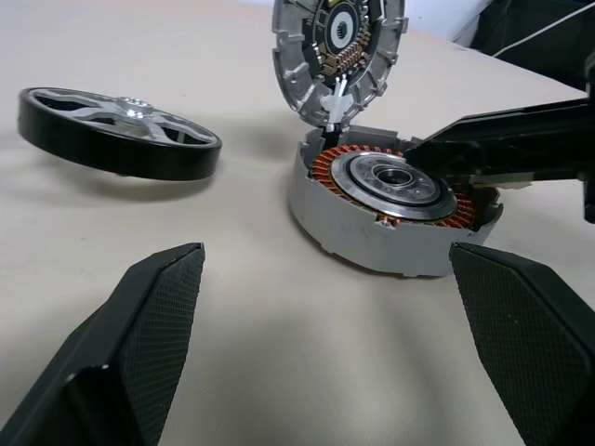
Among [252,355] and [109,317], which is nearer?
[109,317]

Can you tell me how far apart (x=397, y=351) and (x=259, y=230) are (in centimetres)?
7.4

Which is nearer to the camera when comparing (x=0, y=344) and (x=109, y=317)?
(x=109, y=317)

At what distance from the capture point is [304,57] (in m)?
0.161

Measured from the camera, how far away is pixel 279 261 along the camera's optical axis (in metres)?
0.146

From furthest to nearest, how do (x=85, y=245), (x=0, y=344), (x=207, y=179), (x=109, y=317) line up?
(x=207, y=179)
(x=85, y=245)
(x=0, y=344)
(x=109, y=317)

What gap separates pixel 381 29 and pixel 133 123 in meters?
0.129

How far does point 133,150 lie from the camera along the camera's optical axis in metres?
0.134

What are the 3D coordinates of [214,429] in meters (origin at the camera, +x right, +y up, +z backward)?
(-0.020, -0.051, -0.090)

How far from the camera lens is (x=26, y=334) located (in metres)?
0.102

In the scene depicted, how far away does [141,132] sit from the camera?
0.150 metres

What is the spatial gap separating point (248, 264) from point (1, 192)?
10.6cm

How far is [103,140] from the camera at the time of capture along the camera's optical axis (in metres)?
0.131

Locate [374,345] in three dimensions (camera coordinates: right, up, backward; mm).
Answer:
(26, -40, -122)

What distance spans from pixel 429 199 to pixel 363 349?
0.076m

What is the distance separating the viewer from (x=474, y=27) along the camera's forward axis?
105.2 centimetres

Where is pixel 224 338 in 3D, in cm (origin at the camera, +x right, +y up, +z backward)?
(-2.2, -3.4, -11.1)

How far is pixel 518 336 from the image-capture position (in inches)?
2.82

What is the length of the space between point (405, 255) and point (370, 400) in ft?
0.189

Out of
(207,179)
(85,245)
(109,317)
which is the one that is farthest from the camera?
(207,179)

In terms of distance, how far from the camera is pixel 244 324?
117mm

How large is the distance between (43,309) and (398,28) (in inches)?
7.88
